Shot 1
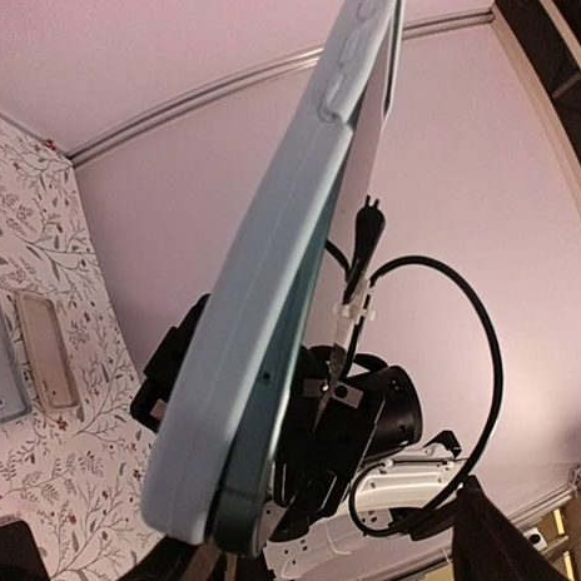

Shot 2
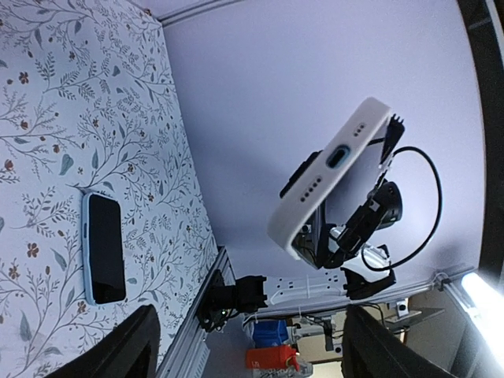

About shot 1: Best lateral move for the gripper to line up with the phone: left.
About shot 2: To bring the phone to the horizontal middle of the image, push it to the right.
